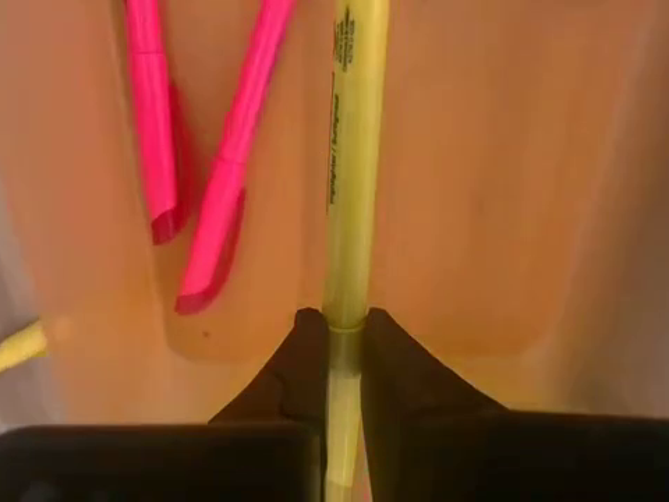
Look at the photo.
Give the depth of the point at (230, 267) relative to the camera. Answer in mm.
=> Looks like 178 millimetres.
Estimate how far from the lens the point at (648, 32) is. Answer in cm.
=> 16 centimetres from the camera.
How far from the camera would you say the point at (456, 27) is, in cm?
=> Roughly 15 centimetres.
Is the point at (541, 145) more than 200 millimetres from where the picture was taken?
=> nope
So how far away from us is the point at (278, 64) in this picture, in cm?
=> Roughly 15 centimetres from the viewpoint.
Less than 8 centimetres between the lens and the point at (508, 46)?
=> nope
